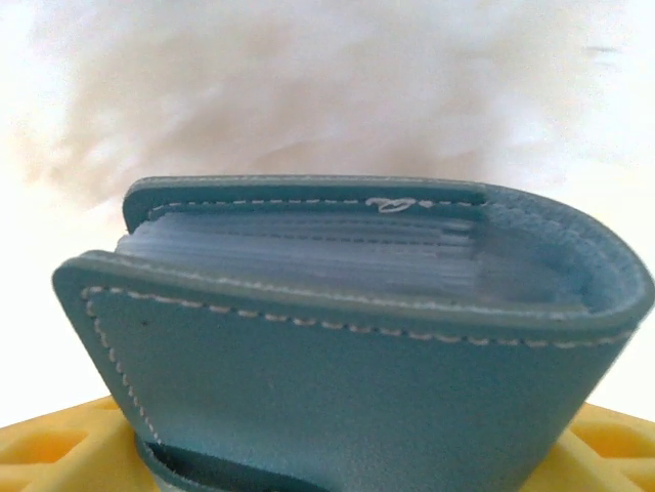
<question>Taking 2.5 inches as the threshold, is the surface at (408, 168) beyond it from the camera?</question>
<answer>Yes.</answer>
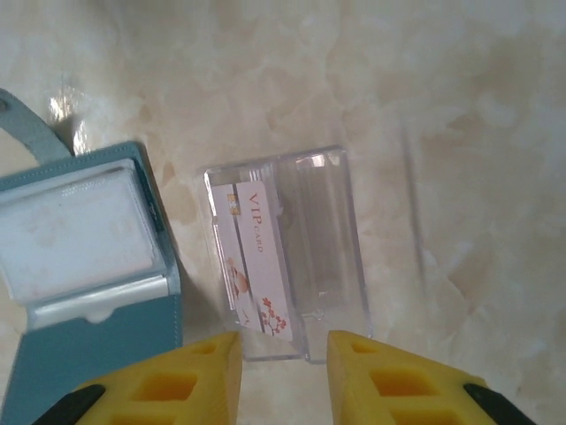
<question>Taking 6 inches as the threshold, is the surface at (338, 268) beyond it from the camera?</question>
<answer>Yes.</answer>
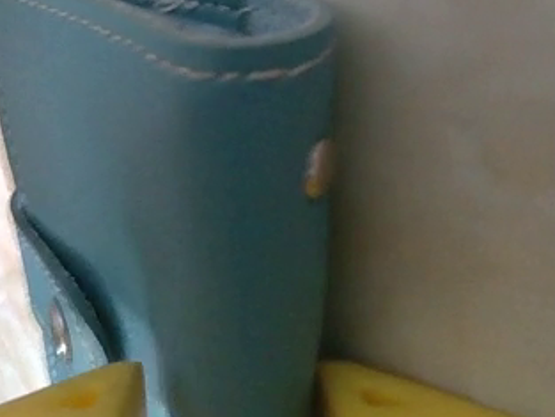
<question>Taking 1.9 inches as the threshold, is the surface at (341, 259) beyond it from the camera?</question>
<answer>Yes.</answer>
